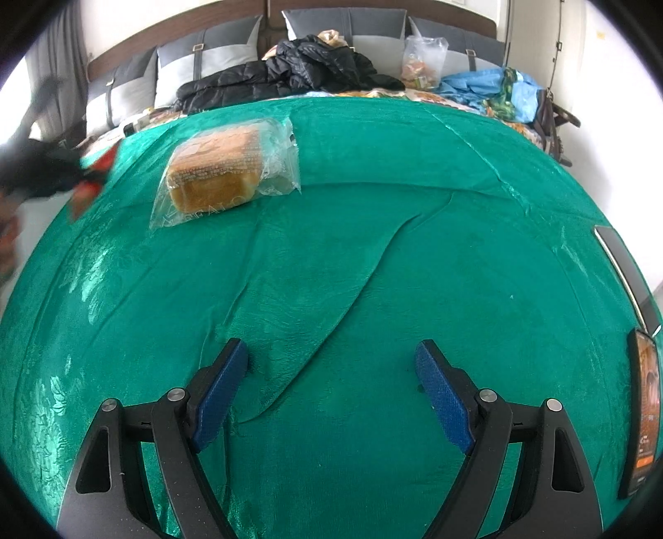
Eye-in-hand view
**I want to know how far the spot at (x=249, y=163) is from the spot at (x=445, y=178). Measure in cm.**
18.5 centimeters or so.

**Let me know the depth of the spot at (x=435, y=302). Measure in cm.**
The spot at (x=435, y=302) sits about 13.9 centimeters away.

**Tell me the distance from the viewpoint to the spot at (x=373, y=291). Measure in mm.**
It's roughly 144 millimeters from the lens.

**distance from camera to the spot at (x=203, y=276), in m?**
Approximately 0.152 meters.

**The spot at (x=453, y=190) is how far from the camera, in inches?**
Around 8.2 inches.

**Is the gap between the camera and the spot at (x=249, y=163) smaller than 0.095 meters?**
no

